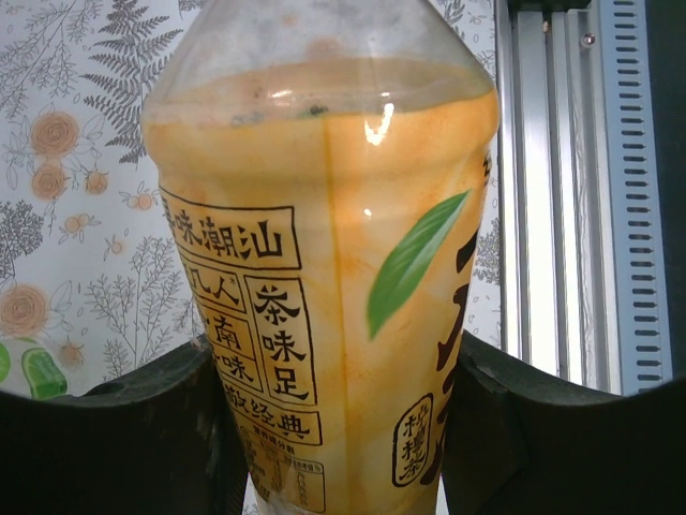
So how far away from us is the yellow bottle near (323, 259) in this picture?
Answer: I'd estimate 2.4 inches.
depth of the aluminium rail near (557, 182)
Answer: Close to 13.6 inches.
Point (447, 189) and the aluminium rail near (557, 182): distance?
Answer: Looks like 13.0 inches.
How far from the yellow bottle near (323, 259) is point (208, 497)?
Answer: Around 2.5 inches.
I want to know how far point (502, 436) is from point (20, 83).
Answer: Straight line: 17.7 inches.
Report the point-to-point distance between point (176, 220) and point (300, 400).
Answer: Straight line: 1.5 inches.
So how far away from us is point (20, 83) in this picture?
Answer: Around 14.0 inches.
